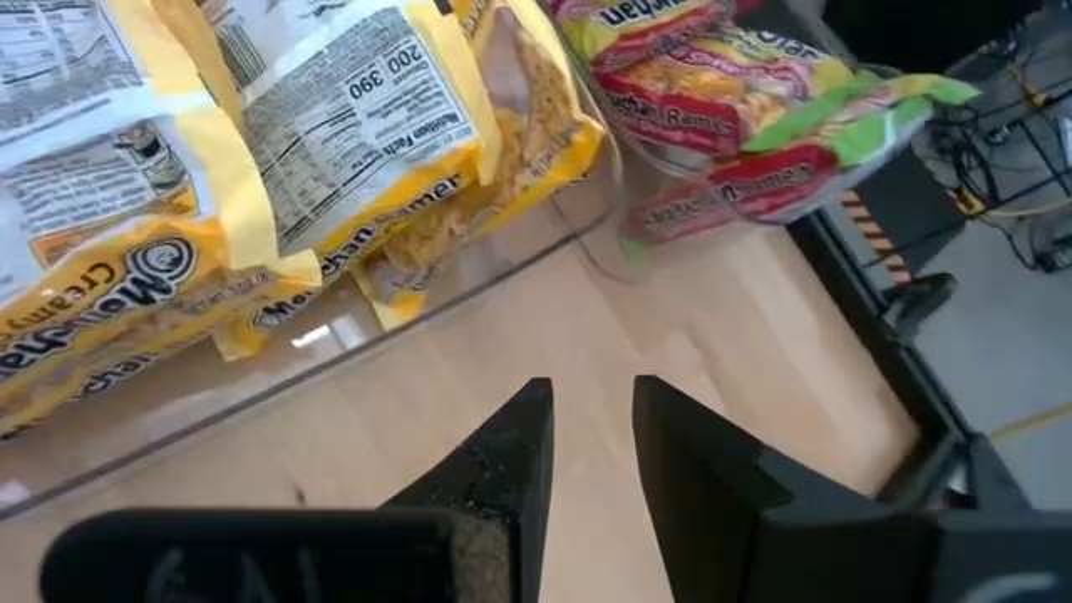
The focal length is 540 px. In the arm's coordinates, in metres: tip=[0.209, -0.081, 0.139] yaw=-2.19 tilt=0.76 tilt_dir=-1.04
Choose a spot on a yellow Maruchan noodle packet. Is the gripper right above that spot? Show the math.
Yellow Maruchan noodle packet: at (136, 210)
Where the gripper would land: (436, 444)
Gap right in the image: about -0.106 m
Gap up in the image: about 0.054 m
Image right, in the arm's axes = (cos(yaw), sin(yaw)) = (cos(-2.19), sin(-2.19)) = (-0.580, -0.814)
Image up, in the arm's axes = (-sin(yaw), cos(yaw)) = (0.814, -0.580)
Move = gap right * image right + gap up * image up = -0.106 * (-0.580, -0.814) + 0.054 * (0.814, -0.580) = (0.105, 0.055) m
New position = tip + move = (0.209, -0.081) + (0.105, 0.055) = (0.314, -0.026) m
Length of the move = sqrt(0.105^2 + 0.055^2) = 0.119 m
Lined up (within 0.02 m)? 0.119 >= 0.02, so no
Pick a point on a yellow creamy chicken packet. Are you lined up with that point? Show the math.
Yellow creamy chicken packet: at (553, 134)
Where the gripper would land: (436, 444)
Gap right in the image: about 0.018 m
Gap up in the image: about 0.109 m
Image right, in the arm's axes = (cos(yaw), sin(yaw)) = (cos(-2.19), sin(-2.19)) = (-0.580, -0.814)
Image up, in the arm's axes = (-sin(yaw), cos(yaw)) = (0.814, -0.580)
Move = gap right * image right + gap up * image up = 0.018 * (-0.580, -0.814) + 0.109 * (0.814, -0.580) = (0.078, -0.078) m
New position = tip + move = (0.209, -0.081) + (0.078, -0.078) = (0.287, -0.159) m
Length of the move = sqrt(0.078^2 + (-0.078)^2) = 0.110 m
Lined up (within 0.02 m)? 0.110 >= 0.02, so no
